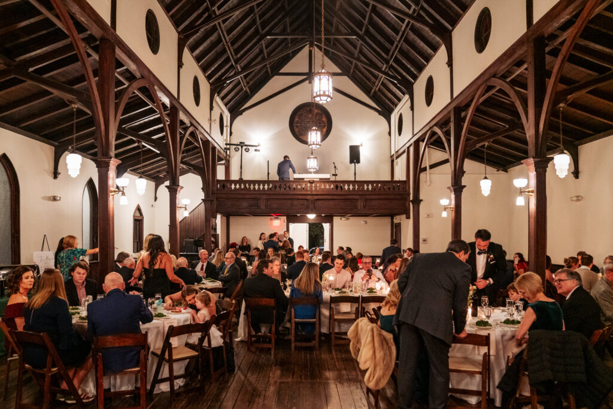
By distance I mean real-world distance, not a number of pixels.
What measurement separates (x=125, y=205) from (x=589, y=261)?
14.1 metres

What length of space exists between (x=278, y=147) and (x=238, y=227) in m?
3.74

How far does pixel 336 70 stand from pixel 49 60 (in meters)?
13.0

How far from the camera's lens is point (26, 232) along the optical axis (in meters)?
9.75

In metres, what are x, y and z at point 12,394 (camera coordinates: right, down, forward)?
(-3.26, 2.10, 4.99)

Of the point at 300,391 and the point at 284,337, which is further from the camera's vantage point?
the point at 284,337

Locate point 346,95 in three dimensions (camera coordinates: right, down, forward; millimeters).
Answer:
(1704, -4595, 18984)

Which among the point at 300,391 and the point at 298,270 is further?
the point at 298,270

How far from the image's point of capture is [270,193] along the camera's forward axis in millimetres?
15977

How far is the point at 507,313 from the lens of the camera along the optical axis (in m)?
5.41

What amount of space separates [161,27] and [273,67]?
9.20 m

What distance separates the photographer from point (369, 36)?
14.8 metres

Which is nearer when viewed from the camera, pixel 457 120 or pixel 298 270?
pixel 298 270

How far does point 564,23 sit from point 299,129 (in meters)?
12.8

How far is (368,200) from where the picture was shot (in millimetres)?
16031

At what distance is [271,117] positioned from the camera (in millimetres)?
19062

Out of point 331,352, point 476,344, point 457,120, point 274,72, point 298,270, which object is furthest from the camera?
point 274,72

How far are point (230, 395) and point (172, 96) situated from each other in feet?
25.3

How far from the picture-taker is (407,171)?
51.8 feet

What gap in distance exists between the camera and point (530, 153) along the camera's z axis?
6.84 metres

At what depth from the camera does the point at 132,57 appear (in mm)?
7969

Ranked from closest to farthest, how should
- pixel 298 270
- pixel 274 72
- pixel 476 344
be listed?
pixel 476 344 < pixel 298 270 < pixel 274 72

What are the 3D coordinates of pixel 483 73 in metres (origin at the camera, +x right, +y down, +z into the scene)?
(3.55, -2.62, 8.99)
